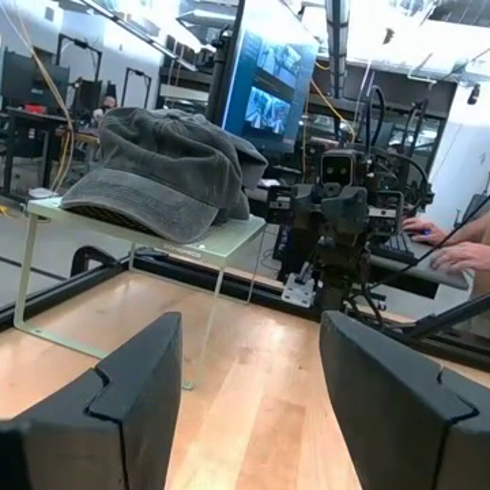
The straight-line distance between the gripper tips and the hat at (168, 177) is 38.7 centimetres.
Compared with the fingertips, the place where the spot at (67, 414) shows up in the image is lower.
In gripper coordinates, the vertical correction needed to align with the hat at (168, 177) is 3.5 centimetres down.
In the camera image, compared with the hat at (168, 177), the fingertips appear lower.
